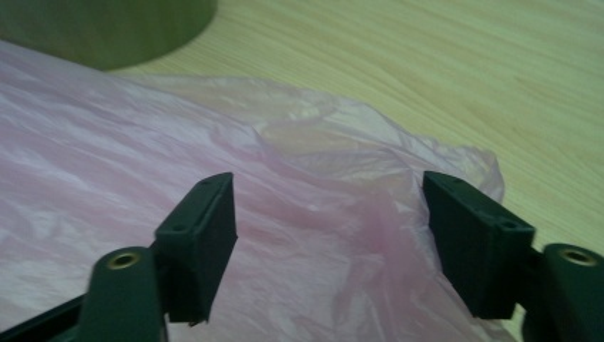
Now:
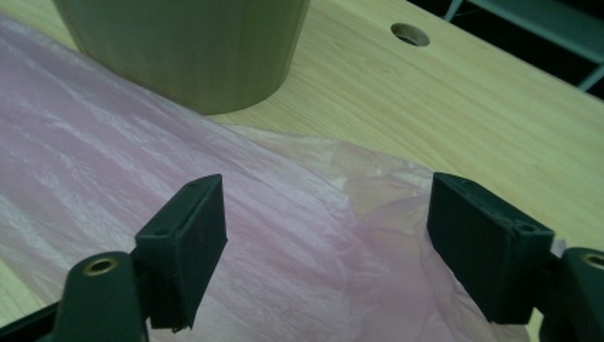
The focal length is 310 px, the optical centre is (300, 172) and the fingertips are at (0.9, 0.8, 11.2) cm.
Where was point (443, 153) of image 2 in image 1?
[401, 77]
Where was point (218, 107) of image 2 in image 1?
[123, 59]
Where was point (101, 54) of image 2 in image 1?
out of view
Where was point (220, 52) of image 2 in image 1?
out of view
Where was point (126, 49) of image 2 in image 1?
out of view
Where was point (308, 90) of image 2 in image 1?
[239, 29]
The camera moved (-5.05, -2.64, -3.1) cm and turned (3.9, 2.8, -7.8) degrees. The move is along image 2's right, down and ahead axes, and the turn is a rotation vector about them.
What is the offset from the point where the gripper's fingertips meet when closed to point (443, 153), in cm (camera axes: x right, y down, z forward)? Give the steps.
In image 1: (401, 77)
Lens distortion: small
Without the rotation = (401, 77) rotated by (-3.9, -2.8, 7.8) degrees = (393, 114)
Parallax in x = 393 - 443 = -50 px
Pixels from centre = 393 - 300 = 93 px
Depth = (focal length · move right - pixels from centre · move ahead) / parallax = (310 · (-5.05) - 93 · (-3.1)) / (-50) = (-1565.5 - (-288.3)) / (-50) = -1277.2 / (-50) = 25.5 cm
Right of the camera = (x - centre x) · depth / focal length = (443 - 300) · 25.5 / 310 = 11.8 cm
Down from the camera = (y - centre y) · depth / focal length = (153 - 172) · 25.5 / 310 = -1.6 cm
From the fingertips = (right, down, depth) - fingertips = (11.8, -1.6, 25.5) - (0.9, 0.8, 11.2) = (10.9, -2.4, 14.3) cm
Would closing now pinch that exact spot? no
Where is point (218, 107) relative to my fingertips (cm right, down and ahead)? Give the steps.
In image 1: (123, 59)
Lens distortion: small
Without the rotation = (123, 59) rotated by (-3.9, -2.8, 7.8) degrees = (123, 56)
Parallax in x = 123 - 218 = -95 px
Pixels from centre = 123 - 300 = -177 px
Depth = (focal length · move right - pixels from centre · move ahead) / parallax = (310 · (-5.05) - (-177) · (-3.1)) / (-95) = (-1565.5 - 548.7) / (-95) = -2114.2 / (-95) = 22.3 cm
Right of the camera = (x - centre x) · depth / focal length = (218 - 300) · 22.3 / 310 = -5.9 cm
Down from the camera = (y - centre y) · depth / focal length = (107 - 172) · 22.3 / 310 = -4.7 cm
From the fingertips = (right, down, depth) - fingertips = (-5.9, -4.7, 22.3) - (0.9, 0.8, 11.2) = (-6.8, -5.5, 11.1) cm
Would closing now pinch that exact spot? no
